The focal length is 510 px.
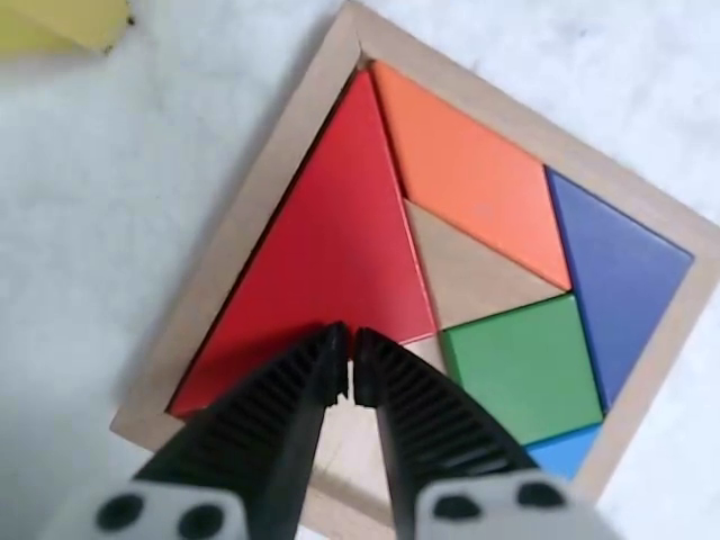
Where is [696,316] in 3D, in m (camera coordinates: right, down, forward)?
(0.090, 0.015, 0.135)

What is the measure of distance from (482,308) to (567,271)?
2.4 centimetres

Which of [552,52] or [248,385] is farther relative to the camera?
[552,52]

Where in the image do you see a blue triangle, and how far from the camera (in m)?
(613, 271), 0.132 m

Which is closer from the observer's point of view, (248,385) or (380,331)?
(248,385)

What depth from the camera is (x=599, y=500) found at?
14.2 centimetres

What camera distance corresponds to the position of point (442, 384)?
0.104 metres

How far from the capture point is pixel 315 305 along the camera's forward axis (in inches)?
4.99

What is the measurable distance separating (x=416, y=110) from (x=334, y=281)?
0.047 metres

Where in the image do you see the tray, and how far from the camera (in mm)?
(253,219), 126 mm

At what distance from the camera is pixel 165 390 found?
12.6cm

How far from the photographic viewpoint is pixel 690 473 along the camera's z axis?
5.70 inches

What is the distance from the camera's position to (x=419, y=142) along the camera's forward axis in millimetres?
125

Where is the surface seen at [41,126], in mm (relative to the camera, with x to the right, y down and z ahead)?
(-78, -33, 127)

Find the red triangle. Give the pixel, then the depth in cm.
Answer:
[327,259], 12.6 cm

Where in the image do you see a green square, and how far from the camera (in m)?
(518, 360), 0.131 m

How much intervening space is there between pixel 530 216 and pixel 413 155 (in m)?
0.033

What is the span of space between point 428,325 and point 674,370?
0.239 feet

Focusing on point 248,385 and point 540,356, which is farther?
point 540,356

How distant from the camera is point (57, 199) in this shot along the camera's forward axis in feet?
0.422

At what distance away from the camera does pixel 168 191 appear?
130mm
